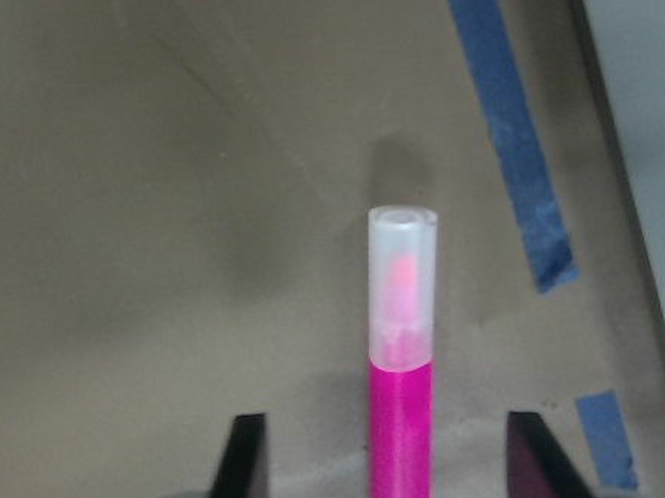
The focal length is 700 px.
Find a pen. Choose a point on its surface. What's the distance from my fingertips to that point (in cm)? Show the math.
Where the fingertips would meet: at (385, 448), depth ≈ 16.0 cm
Pen: at (403, 233), depth ≈ 15.7 cm
Ahead = object depth − fingertip depth = 15.7 − 16.0 = -0.3 cm
Right of the fingertips ≈ 0.4 cm
Down from the fingertips ≈ -5.0 cm
Total distance = √(ahead² + right² + down²) = √((-0.3)² + 0.4² + (-5.0)²) = 5.0 cm
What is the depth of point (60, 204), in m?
0.168
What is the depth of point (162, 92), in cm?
15.9
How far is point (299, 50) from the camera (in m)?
0.155
